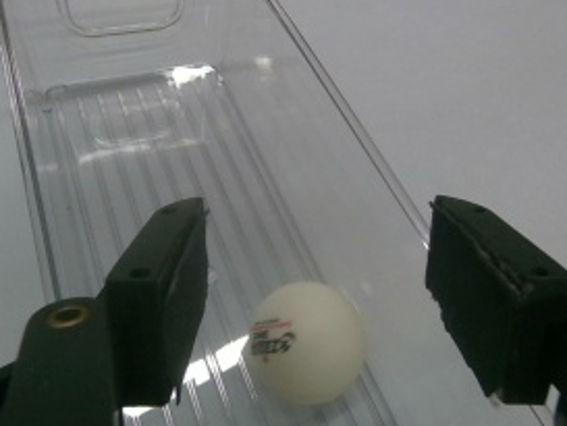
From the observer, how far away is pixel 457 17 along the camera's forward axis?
0.331 m

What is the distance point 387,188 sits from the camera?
0.766ft

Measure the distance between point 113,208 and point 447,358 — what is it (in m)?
0.157

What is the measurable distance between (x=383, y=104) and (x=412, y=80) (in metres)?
0.035

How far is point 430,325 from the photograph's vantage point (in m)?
0.197

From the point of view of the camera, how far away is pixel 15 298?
0.172 meters

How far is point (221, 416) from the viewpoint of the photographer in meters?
0.163

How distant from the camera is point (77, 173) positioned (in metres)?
0.204

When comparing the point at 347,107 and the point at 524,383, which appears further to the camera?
the point at 347,107

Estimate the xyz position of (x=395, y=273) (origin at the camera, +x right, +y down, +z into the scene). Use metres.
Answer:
(0.051, 0.027, 0.207)

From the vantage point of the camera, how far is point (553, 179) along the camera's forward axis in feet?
0.849

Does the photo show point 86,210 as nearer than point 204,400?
No

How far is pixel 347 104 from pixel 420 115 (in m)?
0.045

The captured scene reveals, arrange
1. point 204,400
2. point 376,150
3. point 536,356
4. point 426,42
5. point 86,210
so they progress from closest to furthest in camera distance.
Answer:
point 536,356 < point 204,400 < point 86,210 < point 376,150 < point 426,42

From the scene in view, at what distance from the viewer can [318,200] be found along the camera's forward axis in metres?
0.221

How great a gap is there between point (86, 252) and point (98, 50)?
0.106 meters

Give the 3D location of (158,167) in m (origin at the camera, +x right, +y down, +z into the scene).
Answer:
(-0.060, -0.022, 0.214)
